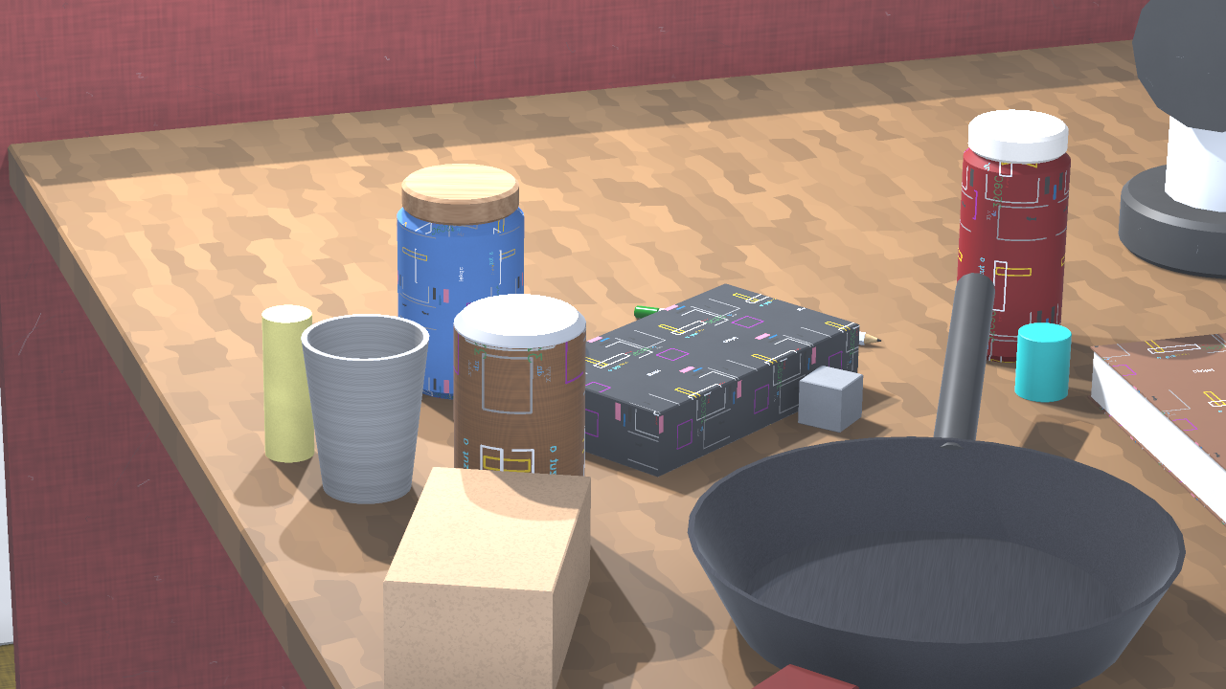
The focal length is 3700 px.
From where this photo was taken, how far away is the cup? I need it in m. 1.89 meters
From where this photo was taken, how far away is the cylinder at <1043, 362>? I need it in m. 2.05 meters
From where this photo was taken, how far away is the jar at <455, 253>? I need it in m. 2.02 meters
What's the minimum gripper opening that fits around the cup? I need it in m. 0.06 meters
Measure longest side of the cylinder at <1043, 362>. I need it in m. 0.04 meters
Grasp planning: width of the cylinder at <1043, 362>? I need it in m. 0.03 meters
